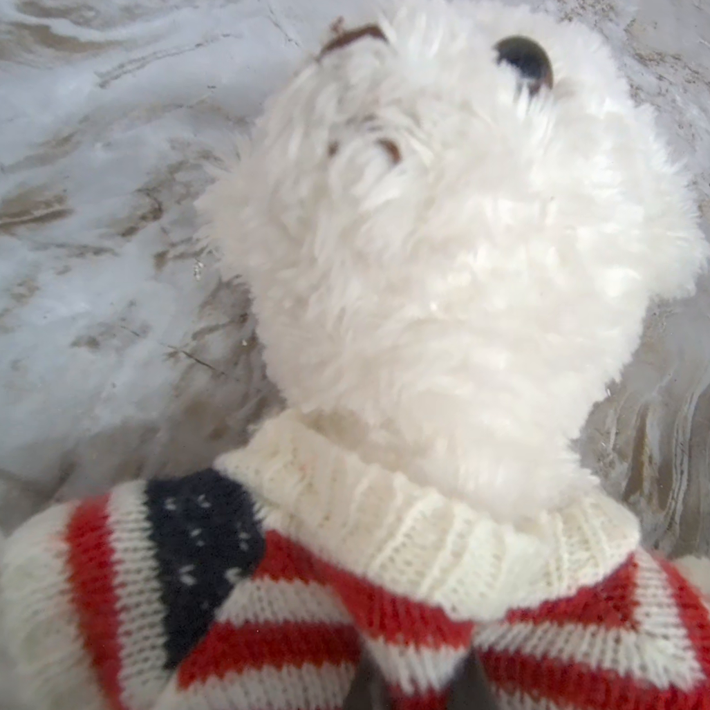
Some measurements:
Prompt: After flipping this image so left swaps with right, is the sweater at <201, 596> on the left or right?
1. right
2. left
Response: 1

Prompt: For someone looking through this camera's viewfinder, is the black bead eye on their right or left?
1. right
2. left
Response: 1

